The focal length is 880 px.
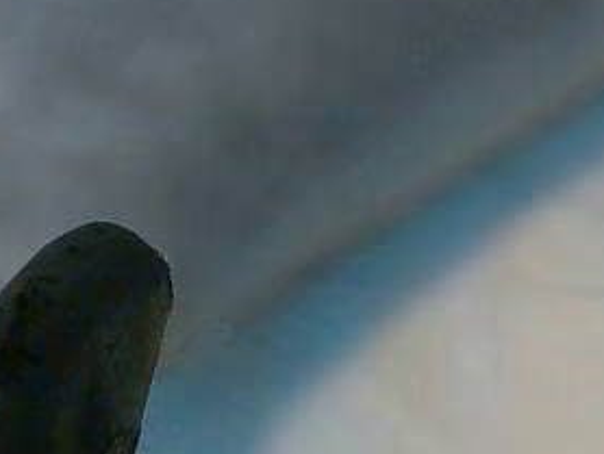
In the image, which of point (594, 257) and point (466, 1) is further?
point (594, 257)

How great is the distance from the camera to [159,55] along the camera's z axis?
20.1 cm

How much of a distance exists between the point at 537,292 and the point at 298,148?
0.418 ft

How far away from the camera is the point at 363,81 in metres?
0.227

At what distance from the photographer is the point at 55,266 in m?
0.088

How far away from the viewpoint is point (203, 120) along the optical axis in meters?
0.202

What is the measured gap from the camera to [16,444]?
0.226 ft

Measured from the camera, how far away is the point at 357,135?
0.775ft

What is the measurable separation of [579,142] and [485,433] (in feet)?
0.434

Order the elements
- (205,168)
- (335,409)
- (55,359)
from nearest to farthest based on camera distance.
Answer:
(55,359), (205,168), (335,409)

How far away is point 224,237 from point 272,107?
0.033 meters

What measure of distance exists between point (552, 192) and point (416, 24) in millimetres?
127

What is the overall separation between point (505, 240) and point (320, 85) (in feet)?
0.425

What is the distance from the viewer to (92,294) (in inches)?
3.37

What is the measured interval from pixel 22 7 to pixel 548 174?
0.686ft

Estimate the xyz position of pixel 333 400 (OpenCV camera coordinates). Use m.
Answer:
(0.011, 0.056, 0.288)

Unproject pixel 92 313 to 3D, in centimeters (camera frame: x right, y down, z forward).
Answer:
(-1.9, 0.8, 8.4)

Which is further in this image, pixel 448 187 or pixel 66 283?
pixel 448 187

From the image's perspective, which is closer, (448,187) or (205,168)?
(205,168)

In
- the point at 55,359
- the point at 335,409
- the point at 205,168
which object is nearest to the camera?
the point at 55,359

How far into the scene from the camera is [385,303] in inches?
12.12

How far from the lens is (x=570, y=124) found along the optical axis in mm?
353

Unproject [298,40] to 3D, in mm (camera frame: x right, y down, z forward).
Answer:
(-1, -45, 214)
